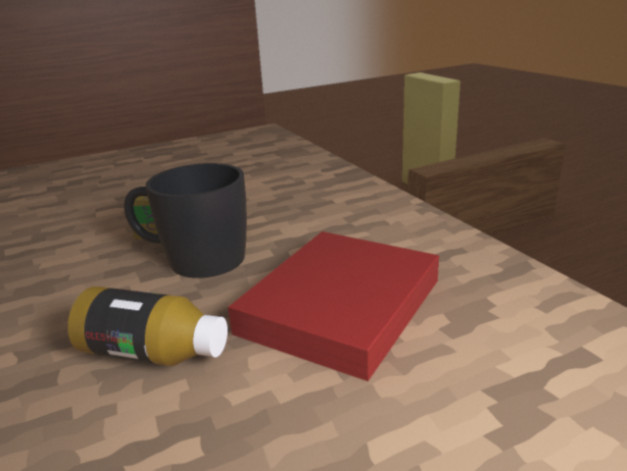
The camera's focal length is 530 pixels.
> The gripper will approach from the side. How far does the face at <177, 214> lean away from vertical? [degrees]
2 deg
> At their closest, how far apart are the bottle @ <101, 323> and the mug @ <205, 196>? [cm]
8.5 centimetres
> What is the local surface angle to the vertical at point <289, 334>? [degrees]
0 deg
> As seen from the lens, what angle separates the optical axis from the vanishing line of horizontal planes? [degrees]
26 deg
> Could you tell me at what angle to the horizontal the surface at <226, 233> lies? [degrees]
85 deg
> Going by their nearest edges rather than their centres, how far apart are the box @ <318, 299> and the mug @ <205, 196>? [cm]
6.4 centimetres
